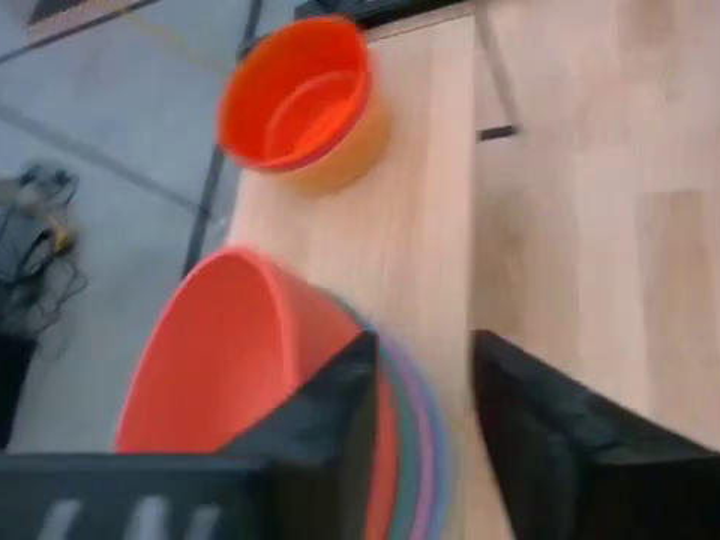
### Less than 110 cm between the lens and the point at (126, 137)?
nope

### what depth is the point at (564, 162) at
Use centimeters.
Roughly 43 cm.

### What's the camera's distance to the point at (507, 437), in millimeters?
I'd estimate 82 mm.

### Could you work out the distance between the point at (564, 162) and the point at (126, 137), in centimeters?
About 233 cm.

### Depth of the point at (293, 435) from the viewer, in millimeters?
Maybe 62 mm.

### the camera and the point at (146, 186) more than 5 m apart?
nope

